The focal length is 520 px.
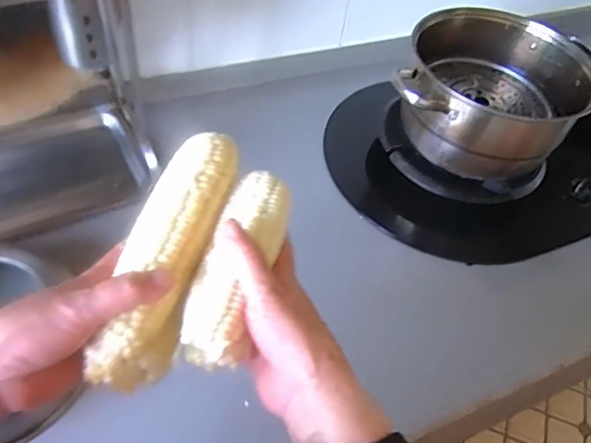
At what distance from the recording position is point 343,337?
2.945ft

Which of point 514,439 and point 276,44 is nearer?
point 276,44

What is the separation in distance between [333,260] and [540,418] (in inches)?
36.49

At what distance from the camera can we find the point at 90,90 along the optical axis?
84.1 centimetres

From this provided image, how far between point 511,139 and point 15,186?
0.835 meters

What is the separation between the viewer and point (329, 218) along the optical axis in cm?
92.3

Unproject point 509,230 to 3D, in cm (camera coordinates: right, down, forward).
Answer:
(41.5, 1.7, 101.2)

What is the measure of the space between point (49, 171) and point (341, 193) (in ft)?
1.782

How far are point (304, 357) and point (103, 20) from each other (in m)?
0.507

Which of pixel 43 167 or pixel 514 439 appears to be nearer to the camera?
pixel 43 167

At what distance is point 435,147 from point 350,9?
1.244 feet

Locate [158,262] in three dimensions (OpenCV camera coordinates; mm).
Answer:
(-84, 25, 317)

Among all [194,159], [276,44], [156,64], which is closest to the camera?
[194,159]

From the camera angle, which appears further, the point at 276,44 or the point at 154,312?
the point at 276,44

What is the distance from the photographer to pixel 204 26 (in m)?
0.886

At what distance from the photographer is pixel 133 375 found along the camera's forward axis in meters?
0.332

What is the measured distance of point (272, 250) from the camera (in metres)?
0.349

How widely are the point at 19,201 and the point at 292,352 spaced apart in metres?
0.824

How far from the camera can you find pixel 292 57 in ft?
3.306

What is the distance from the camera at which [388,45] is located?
1.054m

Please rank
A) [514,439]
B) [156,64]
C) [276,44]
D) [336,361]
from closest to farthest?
1. [336,361]
2. [156,64]
3. [276,44]
4. [514,439]

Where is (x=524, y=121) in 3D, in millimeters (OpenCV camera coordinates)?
(327, -143, 748)

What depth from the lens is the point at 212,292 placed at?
317 millimetres
